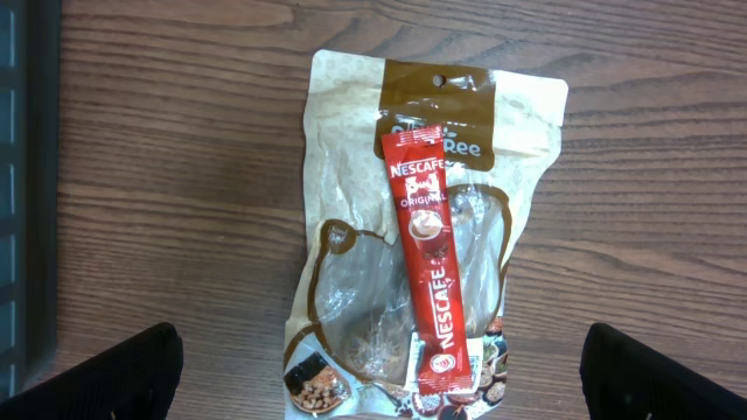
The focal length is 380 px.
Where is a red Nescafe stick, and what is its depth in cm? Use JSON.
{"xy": [413, 147], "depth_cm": 20.6}
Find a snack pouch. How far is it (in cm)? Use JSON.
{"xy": [377, 97], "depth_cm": 21.9}
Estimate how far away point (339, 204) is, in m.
0.22
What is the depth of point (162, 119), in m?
0.23
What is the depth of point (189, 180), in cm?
23.7
